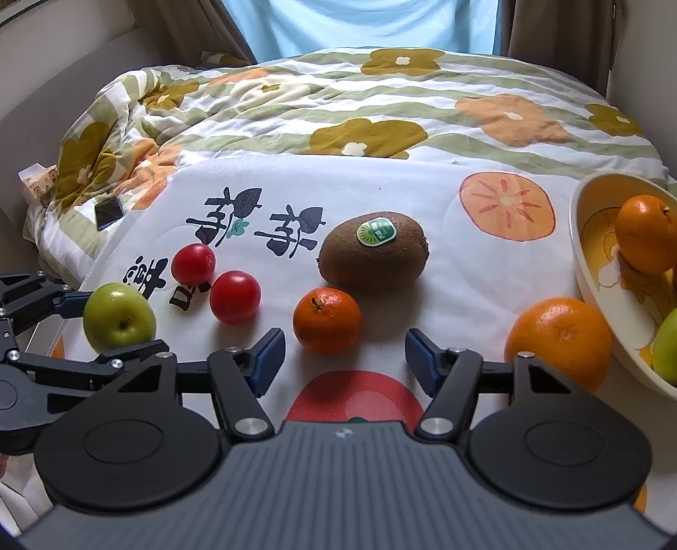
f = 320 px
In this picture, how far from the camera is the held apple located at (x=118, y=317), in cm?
Around 15.3 centimeters
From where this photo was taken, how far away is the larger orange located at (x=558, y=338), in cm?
Around 11.3 centimeters
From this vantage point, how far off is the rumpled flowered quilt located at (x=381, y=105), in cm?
Around 70.5 centimeters
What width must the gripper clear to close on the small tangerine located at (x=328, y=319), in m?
Around 0.036 meters
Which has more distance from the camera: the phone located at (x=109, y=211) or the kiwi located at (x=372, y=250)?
The phone
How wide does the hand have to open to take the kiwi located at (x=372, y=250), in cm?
Around 4.6 centimeters
